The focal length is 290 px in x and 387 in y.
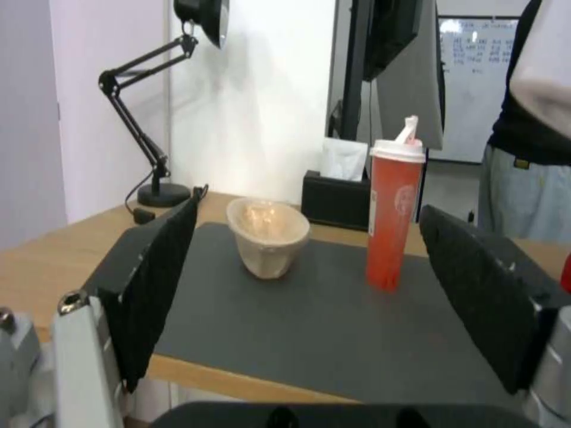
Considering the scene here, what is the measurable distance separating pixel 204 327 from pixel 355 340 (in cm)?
19.7

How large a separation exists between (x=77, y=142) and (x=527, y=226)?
1746mm

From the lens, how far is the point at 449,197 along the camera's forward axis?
273.1 cm

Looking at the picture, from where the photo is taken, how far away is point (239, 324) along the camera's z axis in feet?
1.256

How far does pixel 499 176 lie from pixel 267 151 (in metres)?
1.023

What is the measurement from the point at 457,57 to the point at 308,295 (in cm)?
273.7

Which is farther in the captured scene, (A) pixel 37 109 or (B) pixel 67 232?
(A) pixel 37 109

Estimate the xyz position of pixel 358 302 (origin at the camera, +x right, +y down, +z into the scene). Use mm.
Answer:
(118, 107, 453)

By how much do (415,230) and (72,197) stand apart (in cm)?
117.9

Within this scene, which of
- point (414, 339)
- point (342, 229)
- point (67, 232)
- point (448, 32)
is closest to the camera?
point (414, 339)

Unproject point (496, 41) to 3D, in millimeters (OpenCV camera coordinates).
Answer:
(1814, -1093, 2411)

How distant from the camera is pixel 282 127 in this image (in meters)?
0.922

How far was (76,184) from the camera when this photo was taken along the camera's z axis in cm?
104.4

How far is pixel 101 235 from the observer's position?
59.1cm

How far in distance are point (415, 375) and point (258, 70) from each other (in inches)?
31.05

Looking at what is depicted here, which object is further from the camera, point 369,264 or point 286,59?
point 286,59

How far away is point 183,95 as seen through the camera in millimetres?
963

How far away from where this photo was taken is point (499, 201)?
1.228 meters

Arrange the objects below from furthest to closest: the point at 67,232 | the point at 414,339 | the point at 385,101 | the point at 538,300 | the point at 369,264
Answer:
1. the point at 385,101
2. the point at 67,232
3. the point at 369,264
4. the point at 414,339
5. the point at 538,300

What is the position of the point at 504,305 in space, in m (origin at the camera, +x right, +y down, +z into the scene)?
(0.064, 0.020, 0.082)

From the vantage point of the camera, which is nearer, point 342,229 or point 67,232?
point 67,232

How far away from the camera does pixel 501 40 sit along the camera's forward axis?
2.406 metres

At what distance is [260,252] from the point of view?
1.481 feet
